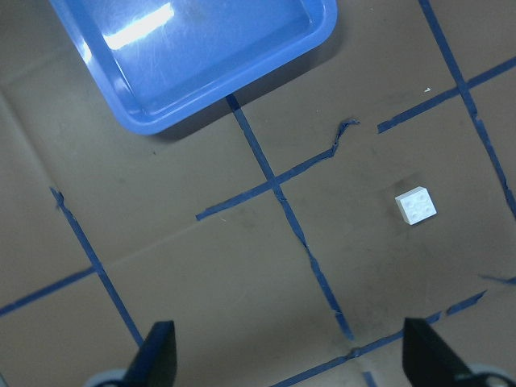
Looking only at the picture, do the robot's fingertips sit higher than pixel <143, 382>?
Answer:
Yes.
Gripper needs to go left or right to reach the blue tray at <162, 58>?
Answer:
Left.
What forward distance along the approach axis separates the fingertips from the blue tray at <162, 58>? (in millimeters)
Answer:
290 mm.
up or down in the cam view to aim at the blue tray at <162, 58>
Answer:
Up.
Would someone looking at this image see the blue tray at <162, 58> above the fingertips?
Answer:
Yes.
